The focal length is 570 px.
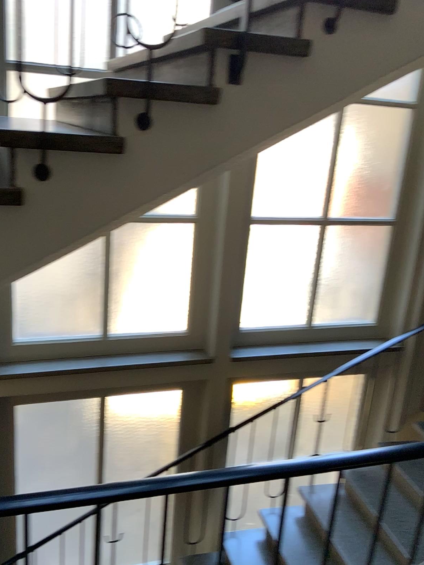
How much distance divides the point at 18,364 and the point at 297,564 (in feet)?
7.61

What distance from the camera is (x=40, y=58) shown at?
10.8 ft

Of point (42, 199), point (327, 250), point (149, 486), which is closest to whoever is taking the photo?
point (149, 486)

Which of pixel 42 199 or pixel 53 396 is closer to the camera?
pixel 42 199

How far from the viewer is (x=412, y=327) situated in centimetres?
463

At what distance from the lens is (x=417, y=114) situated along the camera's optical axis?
14.1 ft

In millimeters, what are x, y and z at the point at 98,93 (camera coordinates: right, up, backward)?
(-441, 736, -2197)

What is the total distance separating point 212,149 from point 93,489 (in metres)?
1.11

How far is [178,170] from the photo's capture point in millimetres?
1782

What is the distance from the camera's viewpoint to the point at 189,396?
422 cm

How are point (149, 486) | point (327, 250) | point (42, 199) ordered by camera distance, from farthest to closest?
point (327, 250)
point (42, 199)
point (149, 486)

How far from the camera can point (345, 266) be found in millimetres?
4439

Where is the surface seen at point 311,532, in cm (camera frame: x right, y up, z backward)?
(70, -176, -400)

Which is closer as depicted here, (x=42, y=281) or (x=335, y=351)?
(x=42, y=281)

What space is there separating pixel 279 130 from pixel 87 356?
2555 mm

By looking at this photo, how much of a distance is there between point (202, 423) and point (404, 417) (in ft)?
5.89

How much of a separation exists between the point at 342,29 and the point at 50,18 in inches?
82.0

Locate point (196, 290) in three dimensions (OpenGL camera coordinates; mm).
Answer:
(-109, -55, -4092)

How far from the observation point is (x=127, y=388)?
155 inches

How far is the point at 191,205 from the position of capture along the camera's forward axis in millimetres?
3939

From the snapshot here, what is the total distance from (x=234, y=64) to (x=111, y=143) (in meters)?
0.45

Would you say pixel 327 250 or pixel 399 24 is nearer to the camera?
pixel 399 24

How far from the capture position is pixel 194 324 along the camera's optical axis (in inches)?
163
